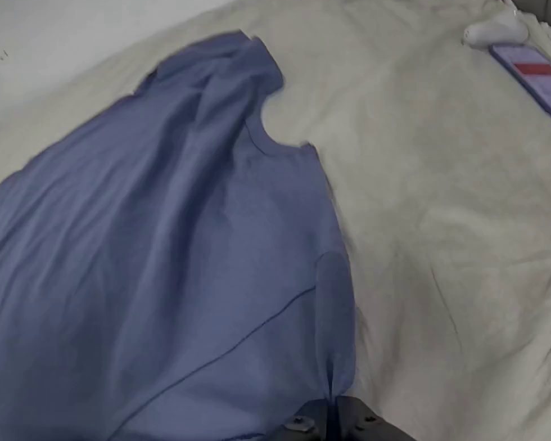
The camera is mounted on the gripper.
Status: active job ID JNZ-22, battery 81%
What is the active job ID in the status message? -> JNZ-22
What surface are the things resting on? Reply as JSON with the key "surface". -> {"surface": "pale, wrinkled fabric sheet"}
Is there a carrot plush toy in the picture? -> No, there is no carrot plush toy in view.
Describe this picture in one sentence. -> A blue garment lies spread on a pale, wrinkled sheet, with dark gripper tips at its lower edge and a phone-like object and a small white item in the top right corner.
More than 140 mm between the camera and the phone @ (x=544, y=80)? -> yes
